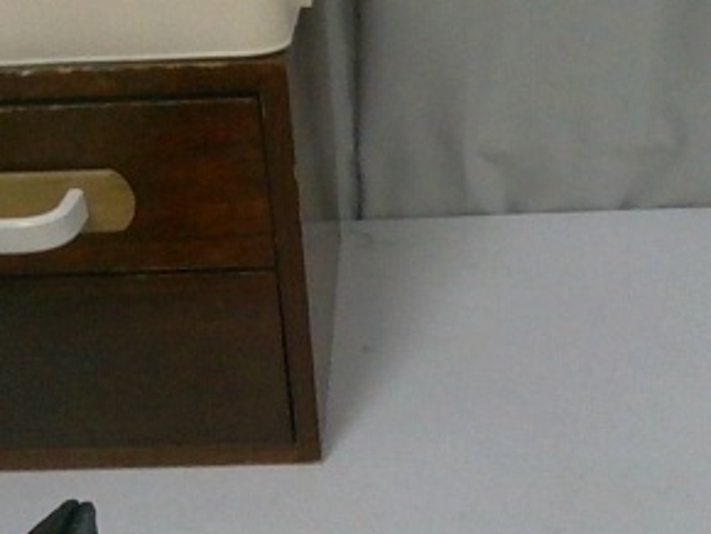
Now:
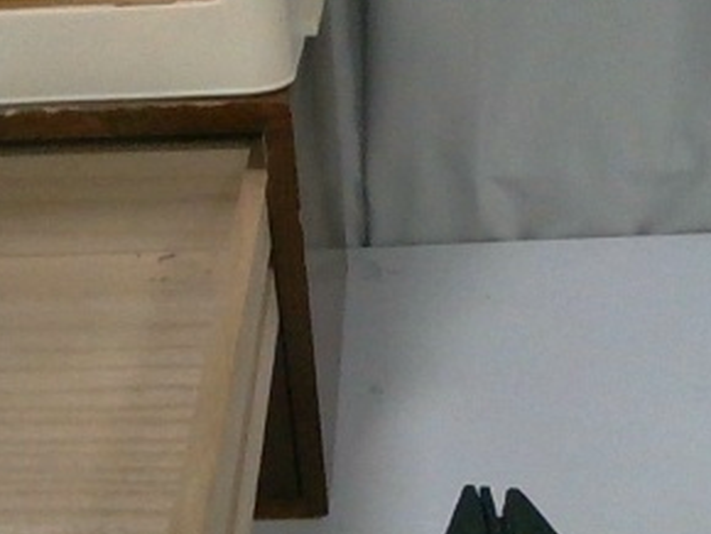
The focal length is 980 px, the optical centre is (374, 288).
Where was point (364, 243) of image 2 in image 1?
[356, 216]
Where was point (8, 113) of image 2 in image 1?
[24, 73]
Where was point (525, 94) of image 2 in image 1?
[511, 72]
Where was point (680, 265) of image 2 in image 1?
[660, 238]
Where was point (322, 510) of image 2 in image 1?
[315, 456]
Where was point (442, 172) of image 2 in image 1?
[432, 148]
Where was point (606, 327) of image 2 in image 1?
[588, 294]
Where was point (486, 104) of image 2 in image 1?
[474, 81]
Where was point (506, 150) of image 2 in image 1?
[493, 127]
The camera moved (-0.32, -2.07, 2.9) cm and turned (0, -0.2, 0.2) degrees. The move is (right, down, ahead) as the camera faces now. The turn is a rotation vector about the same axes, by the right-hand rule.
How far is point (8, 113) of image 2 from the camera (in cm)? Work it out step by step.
Same point in image 1: (24, 73)
Lens distortion: small
Corrected for the turn = (24, 73) rotated by (0, 0.2, -0.2) degrees = (27, 74)
Shift in y = 74 − 113 = -39 px
Pixels from centre = 74 − 288 = -214 px
Depth = (focal length × move down − pixels from centre × move ahead) / shift = (980 × (-2.07) − (-214) × 2.9) / (-39) = (-2028.6 − (-620.6)) / (-39) = -1408 / (-39) = 36.1 cm
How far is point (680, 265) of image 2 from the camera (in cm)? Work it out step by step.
Same point in image 1: (660, 238)
Lens distortion: small
Corrected for the turn = (660, 238) rotated by (0, 0.2, -0.2) degrees = (664, 237)
Shift in y = 237 − 265 = -28 px
Pixels from centre = 237 − 288 = -51 px
Depth = (focal length × move down − pixels from centre × move ahead) / shift = (980 × (-2.07) − (-51) × 2.9) / (-28) = (-2028.6 − (-147.9)) / (-28) = -1880.7 / (-28) = 67.2 cm
